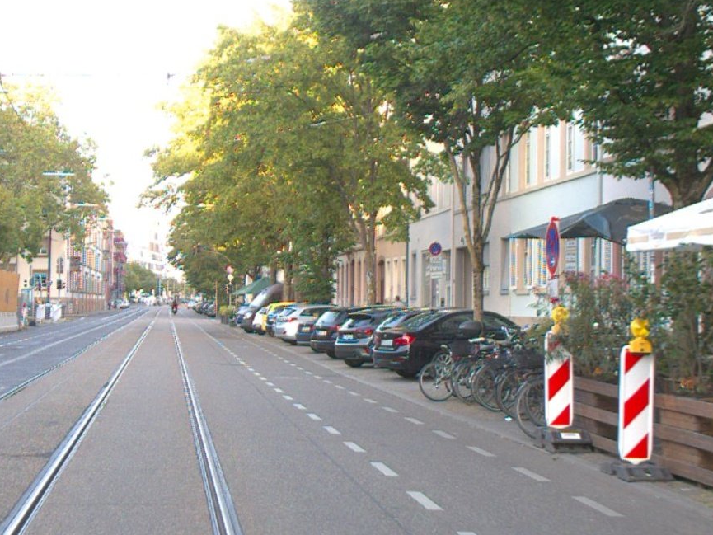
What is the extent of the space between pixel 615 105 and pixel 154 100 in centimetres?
5528

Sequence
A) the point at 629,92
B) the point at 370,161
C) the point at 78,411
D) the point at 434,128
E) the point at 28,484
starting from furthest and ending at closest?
1. the point at 370,161
2. the point at 434,128
3. the point at 78,411
4. the point at 629,92
5. the point at 28,484

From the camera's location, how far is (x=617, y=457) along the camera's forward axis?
14091 millimetres

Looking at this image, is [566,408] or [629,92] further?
[629,92]

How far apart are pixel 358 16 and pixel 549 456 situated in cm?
1433

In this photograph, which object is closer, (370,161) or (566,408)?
(566,408)

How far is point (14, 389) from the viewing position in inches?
894

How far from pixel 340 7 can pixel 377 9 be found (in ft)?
4.40

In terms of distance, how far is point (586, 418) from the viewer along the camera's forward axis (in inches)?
607

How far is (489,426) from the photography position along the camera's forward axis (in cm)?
1803

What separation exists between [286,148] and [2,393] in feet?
66.8

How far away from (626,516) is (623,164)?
300 inches

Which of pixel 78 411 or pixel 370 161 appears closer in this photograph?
pixel 78 411

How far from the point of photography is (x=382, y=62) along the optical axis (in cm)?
2857

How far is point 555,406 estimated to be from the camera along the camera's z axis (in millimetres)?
15042

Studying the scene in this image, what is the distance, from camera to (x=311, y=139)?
4015 cm

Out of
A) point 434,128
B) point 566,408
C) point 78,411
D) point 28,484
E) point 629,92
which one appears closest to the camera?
point 28,484

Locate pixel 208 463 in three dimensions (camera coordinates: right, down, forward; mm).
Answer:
(-1428, 1800, 12738)

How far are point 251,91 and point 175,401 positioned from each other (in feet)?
67.6

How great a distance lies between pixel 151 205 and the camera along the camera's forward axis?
63968 millimetres

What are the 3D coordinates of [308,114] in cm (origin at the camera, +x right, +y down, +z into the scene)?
(-164, -496, 4579)

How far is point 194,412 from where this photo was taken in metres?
19.1

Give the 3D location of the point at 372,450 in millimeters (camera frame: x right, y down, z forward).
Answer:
(158, 1848, 14169)
